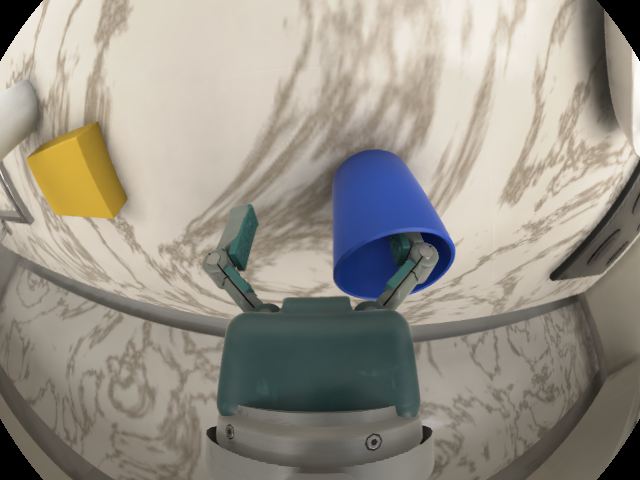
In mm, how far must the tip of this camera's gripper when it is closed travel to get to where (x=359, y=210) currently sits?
24

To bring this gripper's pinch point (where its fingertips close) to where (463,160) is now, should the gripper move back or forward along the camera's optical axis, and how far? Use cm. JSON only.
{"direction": "forward", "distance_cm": 2.3}

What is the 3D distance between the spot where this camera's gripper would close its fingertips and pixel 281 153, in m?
0.06

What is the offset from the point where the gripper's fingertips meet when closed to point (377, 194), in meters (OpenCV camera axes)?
(0.029, -0.006, -0.013)

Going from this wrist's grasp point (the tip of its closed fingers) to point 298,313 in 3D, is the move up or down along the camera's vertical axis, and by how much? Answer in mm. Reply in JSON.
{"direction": "down", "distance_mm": 38}

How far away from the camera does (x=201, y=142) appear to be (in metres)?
0.13

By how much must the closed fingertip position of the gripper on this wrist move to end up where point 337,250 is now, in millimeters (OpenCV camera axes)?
(9, 22, -11)

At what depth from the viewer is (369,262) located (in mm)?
152

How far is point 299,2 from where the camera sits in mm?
68

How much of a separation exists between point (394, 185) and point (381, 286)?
0.07 meters

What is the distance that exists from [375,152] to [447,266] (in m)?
0.09

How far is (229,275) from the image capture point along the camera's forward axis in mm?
85

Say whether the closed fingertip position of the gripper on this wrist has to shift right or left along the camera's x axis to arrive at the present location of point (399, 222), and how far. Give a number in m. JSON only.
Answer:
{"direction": "right", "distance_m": 0.034}

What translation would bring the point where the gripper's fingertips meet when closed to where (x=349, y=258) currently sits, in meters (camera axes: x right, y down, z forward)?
(0.020, 0.029, 0.026)

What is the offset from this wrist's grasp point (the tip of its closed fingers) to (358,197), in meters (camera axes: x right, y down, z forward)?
(0.021, -0.005, -0.007)

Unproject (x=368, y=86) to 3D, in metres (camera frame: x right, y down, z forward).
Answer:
(0.029, -0.092, 0.108)

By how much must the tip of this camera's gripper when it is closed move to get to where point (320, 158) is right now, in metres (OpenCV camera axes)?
(0.001, -0.041, 0.029)

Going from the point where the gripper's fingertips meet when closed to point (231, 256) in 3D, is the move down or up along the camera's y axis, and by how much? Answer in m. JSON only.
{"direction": "down", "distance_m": 0.024}

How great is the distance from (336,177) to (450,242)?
0.286 ft

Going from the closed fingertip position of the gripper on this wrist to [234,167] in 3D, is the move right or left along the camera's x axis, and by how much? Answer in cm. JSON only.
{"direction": "left", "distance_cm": 6.3}
